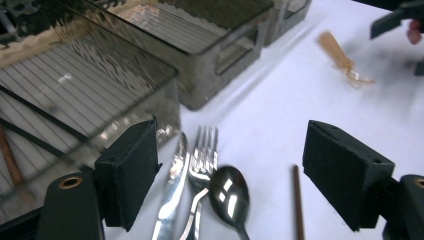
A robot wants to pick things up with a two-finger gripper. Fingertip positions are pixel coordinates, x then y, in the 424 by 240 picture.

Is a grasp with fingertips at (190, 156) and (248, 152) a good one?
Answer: No

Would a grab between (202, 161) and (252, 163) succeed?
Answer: No

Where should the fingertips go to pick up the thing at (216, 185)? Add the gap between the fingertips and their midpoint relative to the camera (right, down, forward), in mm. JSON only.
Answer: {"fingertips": [[195, 197], [260, 196]], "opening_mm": 57, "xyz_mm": [14, 66, 186]}

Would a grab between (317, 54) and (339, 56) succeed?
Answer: No

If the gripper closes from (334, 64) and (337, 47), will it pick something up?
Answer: No

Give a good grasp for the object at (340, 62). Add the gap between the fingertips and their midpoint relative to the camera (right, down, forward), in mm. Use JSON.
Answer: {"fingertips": [[315, 53], [352, 51]], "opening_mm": 63, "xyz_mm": [190, -105, 335]}

